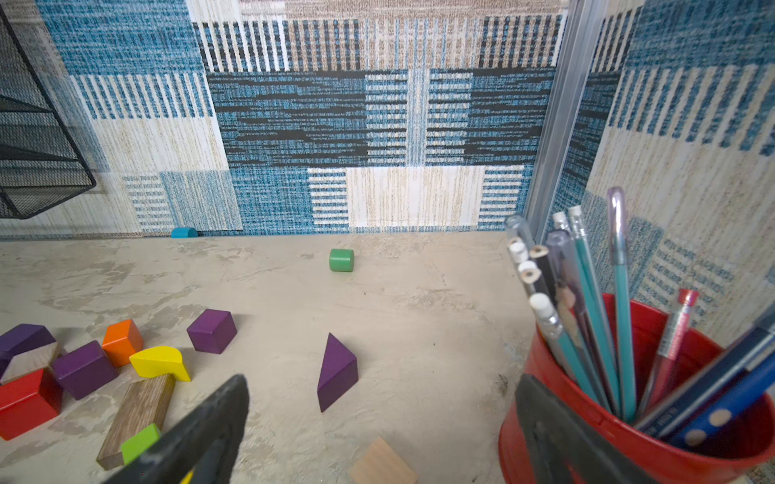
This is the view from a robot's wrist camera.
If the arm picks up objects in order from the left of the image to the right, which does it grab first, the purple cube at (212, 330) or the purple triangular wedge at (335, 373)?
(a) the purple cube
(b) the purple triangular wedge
a
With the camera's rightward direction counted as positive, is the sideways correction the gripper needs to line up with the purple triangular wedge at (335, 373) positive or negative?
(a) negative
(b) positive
a
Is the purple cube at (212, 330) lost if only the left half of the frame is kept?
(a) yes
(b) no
b
